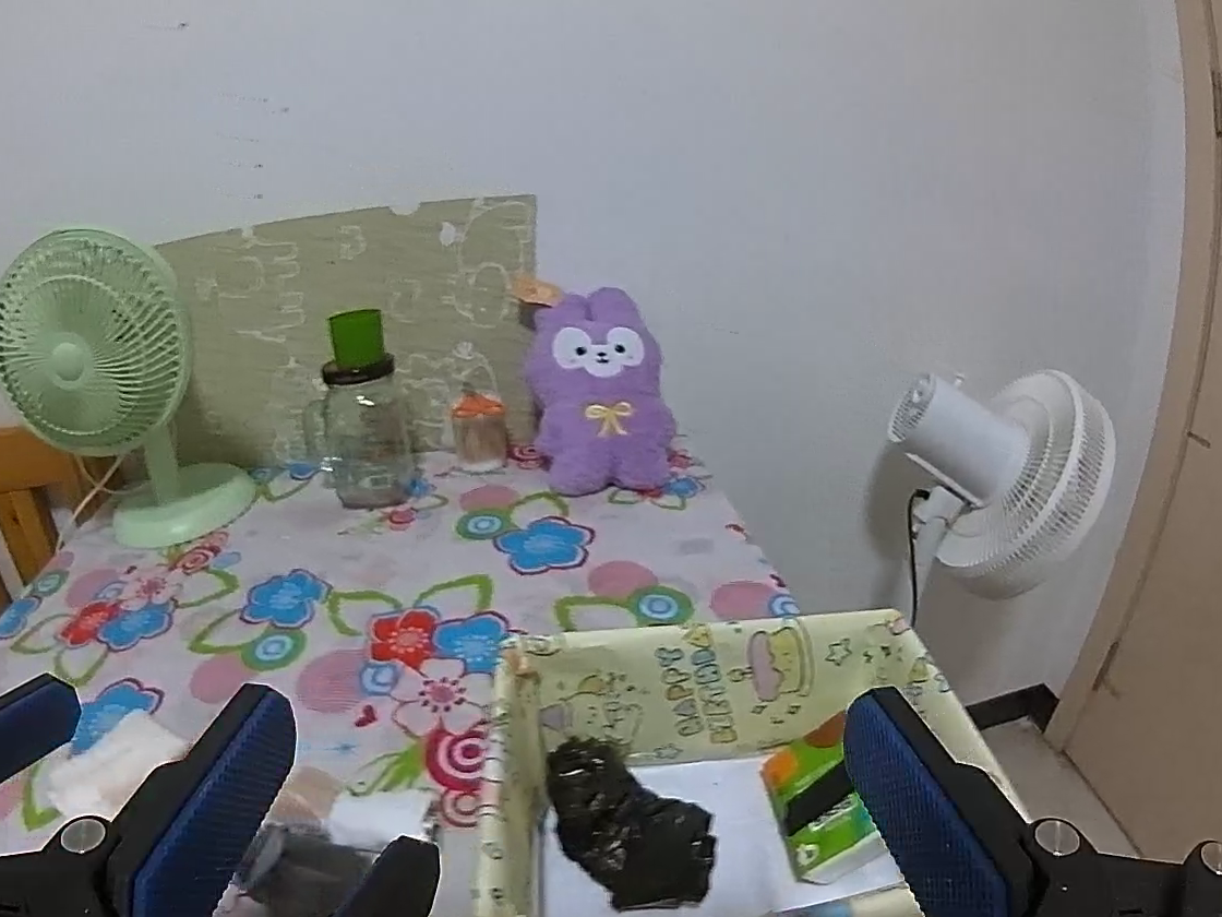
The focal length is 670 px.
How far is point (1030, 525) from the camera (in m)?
0.592
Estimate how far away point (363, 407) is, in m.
0.606
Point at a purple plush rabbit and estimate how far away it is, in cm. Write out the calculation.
Location: (603, 393)
Edges: (533, 404), (661, 384)
Size in the image = √((661 - 533)² + (404 - 384)²) = 130 px
True size ≈ 13.0 cm
Depth = focal length · true size / size in the image = 670 · 13.0 / 130 = 67.0 cm
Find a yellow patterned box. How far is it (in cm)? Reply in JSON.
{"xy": [683, 693], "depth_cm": 30.8}
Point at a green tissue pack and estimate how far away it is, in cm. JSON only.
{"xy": [825, 819], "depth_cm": 26.4}
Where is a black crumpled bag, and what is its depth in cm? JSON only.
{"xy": [629, 835], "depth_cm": 26.5}
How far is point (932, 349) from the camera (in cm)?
78.9
